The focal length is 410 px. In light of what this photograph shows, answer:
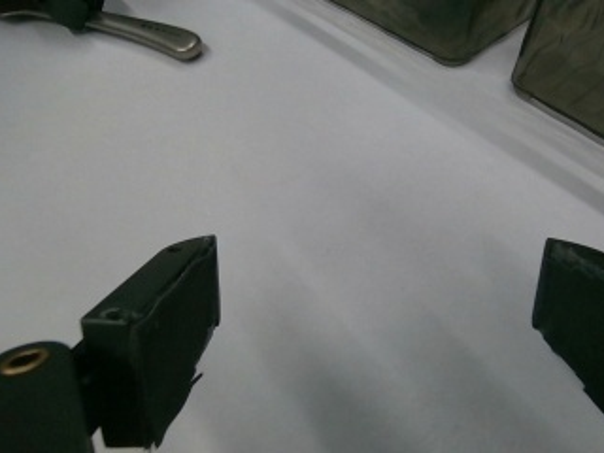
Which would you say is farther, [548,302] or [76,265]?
[76,265]

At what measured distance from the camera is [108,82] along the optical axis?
0.737ft

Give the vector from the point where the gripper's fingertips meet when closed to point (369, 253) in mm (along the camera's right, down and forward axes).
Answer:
(6, 3, 32)

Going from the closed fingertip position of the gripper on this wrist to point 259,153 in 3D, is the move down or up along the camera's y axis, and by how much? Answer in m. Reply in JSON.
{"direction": "up", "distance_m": 0.038}

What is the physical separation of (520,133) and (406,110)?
4.9cm

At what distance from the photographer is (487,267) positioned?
0.134 m

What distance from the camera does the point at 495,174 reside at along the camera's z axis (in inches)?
6.09

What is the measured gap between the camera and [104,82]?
22.5 cm

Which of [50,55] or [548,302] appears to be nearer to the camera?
[548,302]

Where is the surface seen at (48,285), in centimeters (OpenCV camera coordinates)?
(-9.1, 2.1, 15.5)

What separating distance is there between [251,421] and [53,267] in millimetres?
97

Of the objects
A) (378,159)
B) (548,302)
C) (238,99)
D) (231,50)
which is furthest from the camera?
(231,50)

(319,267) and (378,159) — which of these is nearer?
(319,267)

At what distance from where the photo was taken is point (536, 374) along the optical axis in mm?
113

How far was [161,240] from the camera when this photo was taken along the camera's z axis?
16.0cm

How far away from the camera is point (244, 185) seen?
0.556 feet

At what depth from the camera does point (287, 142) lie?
0.590 feet

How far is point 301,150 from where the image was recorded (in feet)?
0.579

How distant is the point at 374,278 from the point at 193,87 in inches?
5.47

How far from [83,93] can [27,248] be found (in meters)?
0.095

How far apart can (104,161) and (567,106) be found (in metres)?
0.198

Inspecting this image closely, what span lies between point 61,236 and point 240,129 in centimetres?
8.4

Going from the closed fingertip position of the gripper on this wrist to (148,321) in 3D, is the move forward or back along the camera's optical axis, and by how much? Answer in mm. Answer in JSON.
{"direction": "back", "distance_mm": 48}

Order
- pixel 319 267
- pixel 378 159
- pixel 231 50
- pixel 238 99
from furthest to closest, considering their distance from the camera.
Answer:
pixel 231 50
pixel 238 99
pixel 378 159
pixel 319 267

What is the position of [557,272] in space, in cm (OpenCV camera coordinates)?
(5.4, 1.0, 8.2)

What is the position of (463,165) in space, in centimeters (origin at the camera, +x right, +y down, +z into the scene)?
(6.5, -2.5, 15.9)

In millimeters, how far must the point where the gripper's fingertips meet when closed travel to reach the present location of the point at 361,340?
33
